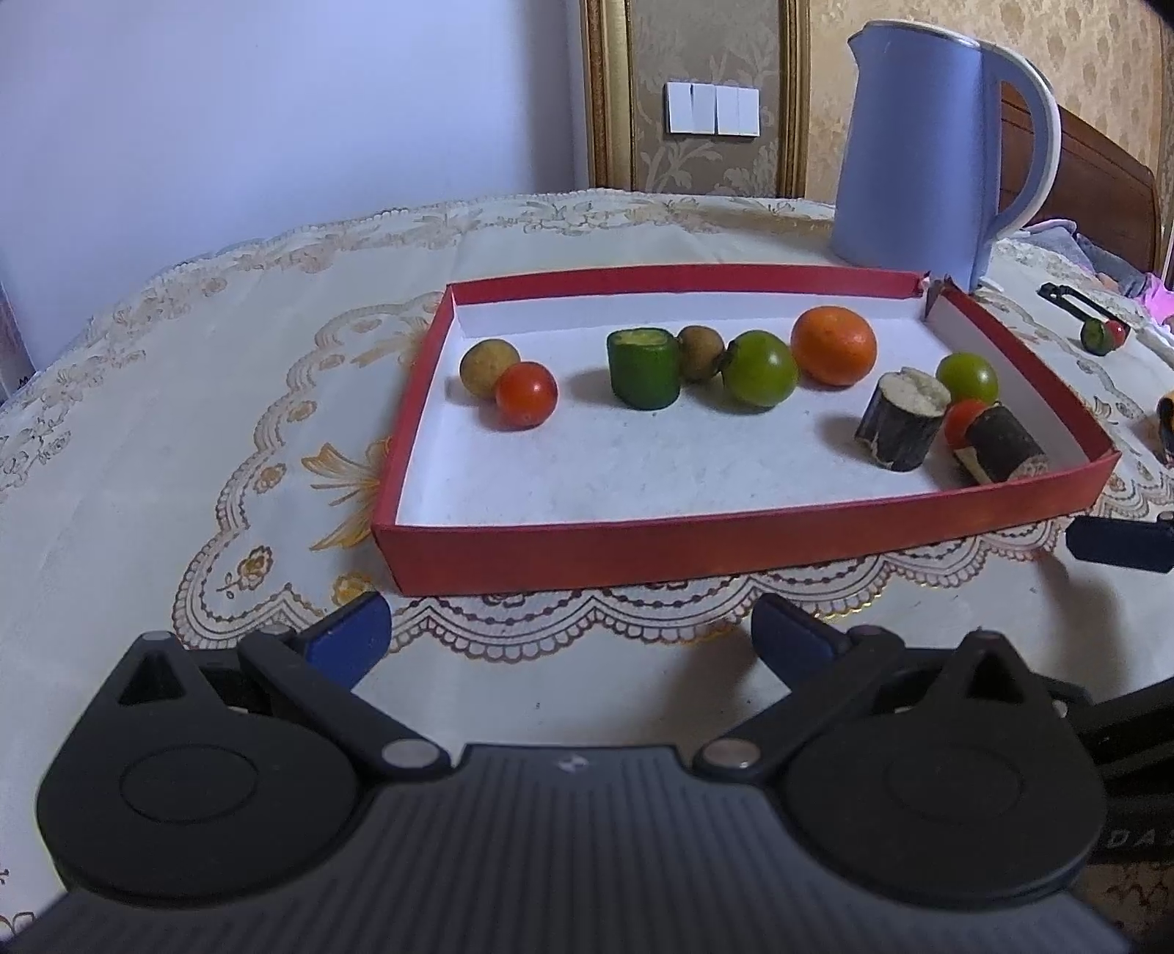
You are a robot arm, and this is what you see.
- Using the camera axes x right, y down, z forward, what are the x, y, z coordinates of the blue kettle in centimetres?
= (27.1, -23.9, 30.6)
